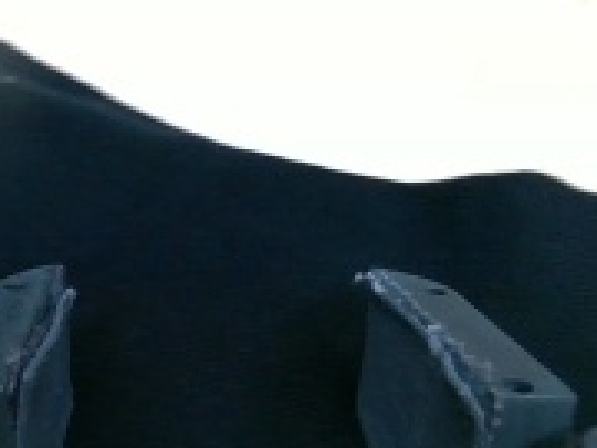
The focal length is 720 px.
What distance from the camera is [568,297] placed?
0.366ft

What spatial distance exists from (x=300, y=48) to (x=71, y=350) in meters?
0.087

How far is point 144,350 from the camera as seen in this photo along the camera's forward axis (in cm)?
9.5

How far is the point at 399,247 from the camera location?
0.113 meters

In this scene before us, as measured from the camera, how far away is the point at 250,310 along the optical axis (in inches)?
3.95

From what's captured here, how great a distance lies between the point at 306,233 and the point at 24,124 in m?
0.048

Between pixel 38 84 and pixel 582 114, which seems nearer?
pixel 38 84

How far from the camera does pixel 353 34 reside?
0.159 meters

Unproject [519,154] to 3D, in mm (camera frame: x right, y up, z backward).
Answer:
(40, 13, -149)

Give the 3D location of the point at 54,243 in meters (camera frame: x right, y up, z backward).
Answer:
(-0.035, -0.003, -0.101)

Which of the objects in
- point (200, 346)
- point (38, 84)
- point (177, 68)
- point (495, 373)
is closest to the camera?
point (495, 373)

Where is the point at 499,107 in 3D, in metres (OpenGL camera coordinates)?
(0.038, 0.022, -0.155)

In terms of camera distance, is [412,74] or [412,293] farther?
[412,74]

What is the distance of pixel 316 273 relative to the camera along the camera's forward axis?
105 mm

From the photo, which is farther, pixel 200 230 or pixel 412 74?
pixel 412 74

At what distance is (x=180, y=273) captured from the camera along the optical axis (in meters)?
0.101

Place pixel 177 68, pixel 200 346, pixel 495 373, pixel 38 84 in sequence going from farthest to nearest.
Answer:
pixel 177 68 → pixel 38 84 → pixel 200 346 → pixel 495 373

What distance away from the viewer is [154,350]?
9.5cm

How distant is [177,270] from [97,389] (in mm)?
20

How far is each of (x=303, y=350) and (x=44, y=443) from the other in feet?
0.126

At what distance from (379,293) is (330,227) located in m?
0.020

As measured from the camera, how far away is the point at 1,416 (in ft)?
0.206
